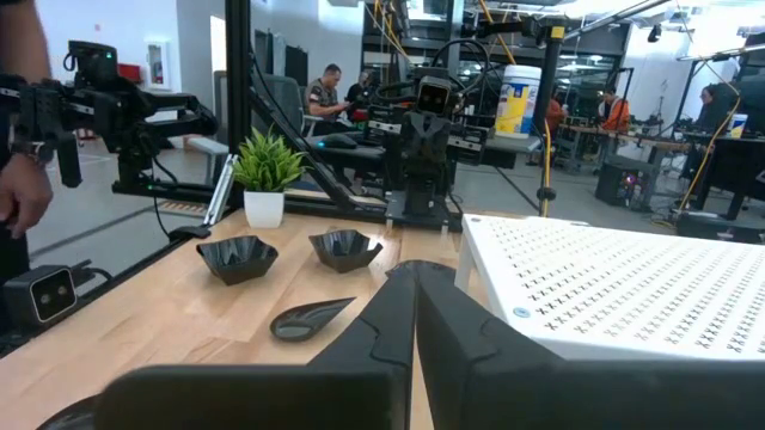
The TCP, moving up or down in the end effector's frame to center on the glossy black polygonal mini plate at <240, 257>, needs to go 7 in down.
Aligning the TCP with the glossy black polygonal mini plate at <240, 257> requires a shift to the left.
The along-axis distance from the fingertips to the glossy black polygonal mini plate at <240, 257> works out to 14 in.
